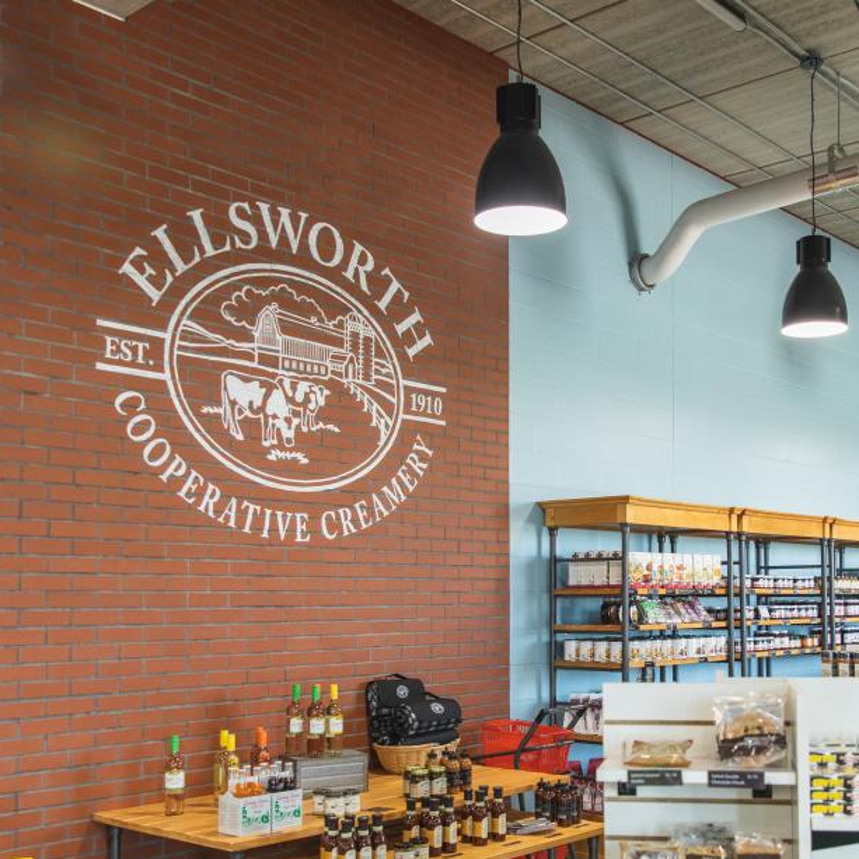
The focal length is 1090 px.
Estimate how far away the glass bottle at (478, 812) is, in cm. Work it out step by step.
Edge pixels: (481, 786), (478, 846)
Actual size ≈ 25.4 cm
Size in the image = √((481 − 478)² + (846 − 786)²) = 60 px
Depth = focal length × actual size ÷ size in the image = 1090 × 25.4 ÷ 60 = 461.4 cm
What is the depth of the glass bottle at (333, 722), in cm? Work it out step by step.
Edge pixels: (335, 682), (333, 753)
Actual size ≈ 33.7 cm
Size in the image = √((335 − 333)² + (753 − 682)²) = 71 px
Depth = focal length × actual size ÷ size in the image = 1090 × 33.7 ÷ 71 = 517.4 cm
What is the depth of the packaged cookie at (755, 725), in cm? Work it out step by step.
Edge pixels: (750, 692), (750, 767)
Actual size ≈ 20.1 cm
Size in the image = 767 − 692 = 75 px
Depth = focal length × actual size ÷ size in the image = 1090 × 20.1 ÷ 75 = 292.1 cm
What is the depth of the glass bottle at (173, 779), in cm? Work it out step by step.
Edge pixels: (176, 734), (173, 815)
Actual size ≈ 32.9 cm
Size in the image = √((176 − 173)² + (815 − 734)²) = 81 px
Depth = focal length × actual size ÷ size in the image = 1090 × 32.9 ÷ 81 = 442.7 cm
